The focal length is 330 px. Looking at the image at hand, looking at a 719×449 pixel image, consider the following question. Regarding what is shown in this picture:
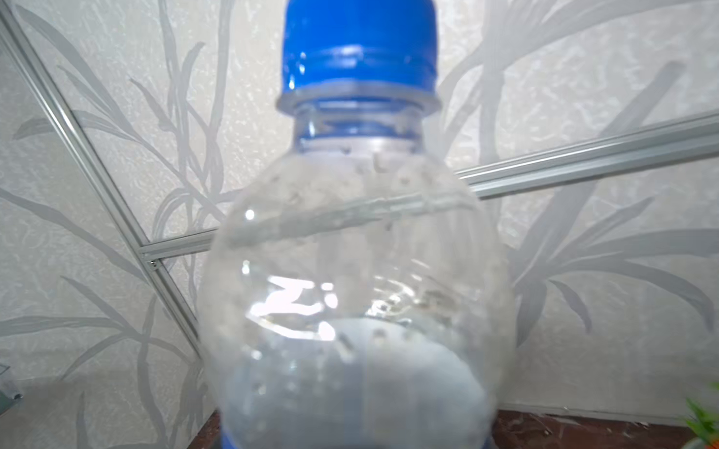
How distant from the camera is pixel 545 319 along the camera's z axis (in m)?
0.495

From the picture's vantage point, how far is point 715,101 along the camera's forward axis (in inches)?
13.03

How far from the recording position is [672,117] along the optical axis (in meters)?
0.348

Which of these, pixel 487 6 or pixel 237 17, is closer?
pixel 487 6

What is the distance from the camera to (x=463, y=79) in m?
0.396

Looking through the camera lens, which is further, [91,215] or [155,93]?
[91,215]

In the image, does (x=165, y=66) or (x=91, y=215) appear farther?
(x=91, y=215)

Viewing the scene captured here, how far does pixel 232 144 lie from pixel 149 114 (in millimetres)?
180

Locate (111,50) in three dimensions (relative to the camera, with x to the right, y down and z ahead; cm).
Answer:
(-43.1, -28.3, 55.3)

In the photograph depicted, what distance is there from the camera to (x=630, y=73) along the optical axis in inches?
13.51

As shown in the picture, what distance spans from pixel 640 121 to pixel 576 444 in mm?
414

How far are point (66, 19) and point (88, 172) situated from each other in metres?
0.272

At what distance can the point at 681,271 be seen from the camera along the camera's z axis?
0.407 meters

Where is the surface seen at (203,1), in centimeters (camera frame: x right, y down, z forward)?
(-22.3, -29.8, 46.0)

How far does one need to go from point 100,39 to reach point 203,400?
0.789 m

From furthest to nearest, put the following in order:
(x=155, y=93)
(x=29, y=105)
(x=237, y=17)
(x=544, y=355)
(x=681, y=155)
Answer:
(x=29, y=105) → (x=155, y=93) → (x=544, y=355) → (x=237, y=17) → (x=681, y=155)

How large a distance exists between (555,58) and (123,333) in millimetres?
901

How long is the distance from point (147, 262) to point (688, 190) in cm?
94.3

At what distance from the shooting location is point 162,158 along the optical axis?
0.624m

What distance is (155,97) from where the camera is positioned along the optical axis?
1.857 ft

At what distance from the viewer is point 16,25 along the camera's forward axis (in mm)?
595

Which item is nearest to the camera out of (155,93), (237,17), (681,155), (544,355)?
(681,155)

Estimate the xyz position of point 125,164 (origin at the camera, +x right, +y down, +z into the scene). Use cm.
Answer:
(-49.1, -11.8, 66.8)
